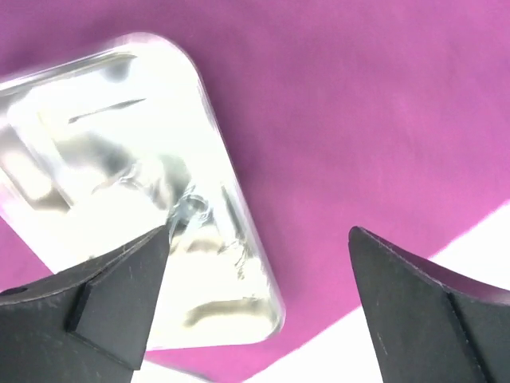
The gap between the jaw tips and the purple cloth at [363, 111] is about one hundred ten millimetres.
